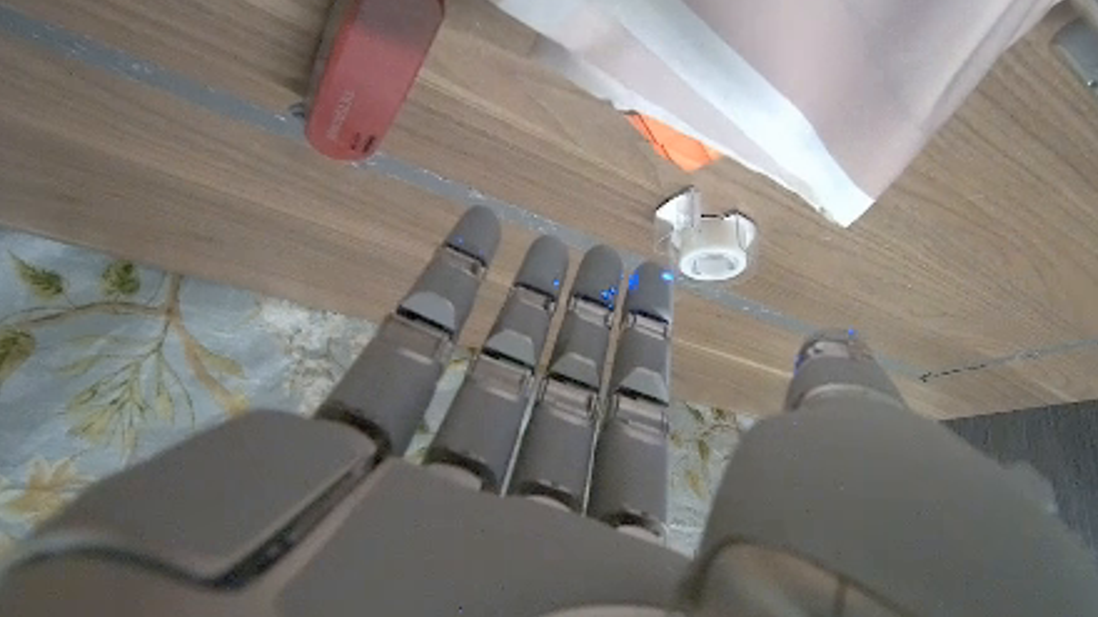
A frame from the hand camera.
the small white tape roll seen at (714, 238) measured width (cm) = 4.0
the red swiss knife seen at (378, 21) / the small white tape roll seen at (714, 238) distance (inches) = 8.4
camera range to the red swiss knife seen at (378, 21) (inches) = 7.5
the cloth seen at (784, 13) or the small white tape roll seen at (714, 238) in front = cloth
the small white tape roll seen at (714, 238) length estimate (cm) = 6.5
